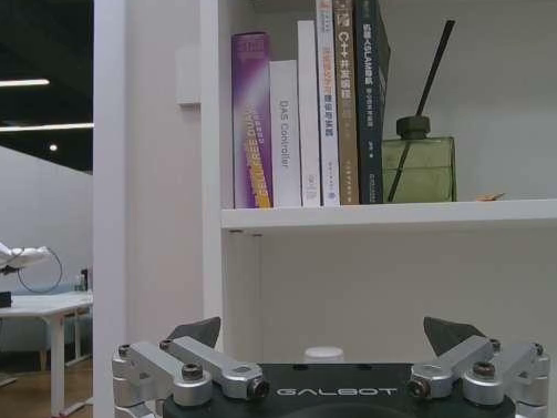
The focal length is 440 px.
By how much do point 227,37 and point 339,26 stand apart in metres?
0.122

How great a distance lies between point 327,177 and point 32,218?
15.835ft

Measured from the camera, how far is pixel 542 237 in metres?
0.609

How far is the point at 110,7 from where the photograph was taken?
722 millimetres

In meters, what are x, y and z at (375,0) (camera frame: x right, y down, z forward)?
(0.107, -0.228, 0.481)

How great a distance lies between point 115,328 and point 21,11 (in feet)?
16.636

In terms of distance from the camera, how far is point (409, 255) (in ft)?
2.062

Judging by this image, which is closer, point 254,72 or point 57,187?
point 254,72

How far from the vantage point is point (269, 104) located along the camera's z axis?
48.6cm

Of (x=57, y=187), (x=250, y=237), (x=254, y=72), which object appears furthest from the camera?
(x=57, y=187)

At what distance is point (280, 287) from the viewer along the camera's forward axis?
2.113 feet

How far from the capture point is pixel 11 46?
503.6cm

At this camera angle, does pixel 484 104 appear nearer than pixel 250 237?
No

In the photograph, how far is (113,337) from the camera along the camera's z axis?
0.669 metres

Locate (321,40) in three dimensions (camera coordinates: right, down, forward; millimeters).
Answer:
(47, -183, 479)

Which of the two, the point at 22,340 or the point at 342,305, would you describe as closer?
the point at 342,305

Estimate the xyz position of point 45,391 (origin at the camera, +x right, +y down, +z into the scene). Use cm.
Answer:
(-177.7, 140.0, 334.7)

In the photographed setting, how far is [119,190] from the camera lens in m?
0.692

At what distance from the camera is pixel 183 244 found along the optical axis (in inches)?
27.10

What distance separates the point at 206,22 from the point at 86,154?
20.779 feet

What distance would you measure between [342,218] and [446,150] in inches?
7.41

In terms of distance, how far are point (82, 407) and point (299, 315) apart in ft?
9.812

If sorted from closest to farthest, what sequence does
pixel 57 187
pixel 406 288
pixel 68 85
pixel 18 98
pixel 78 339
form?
pixel 406 288
pixel 78 339
pixel 57 187
pixel 68 85
pixel 18 98
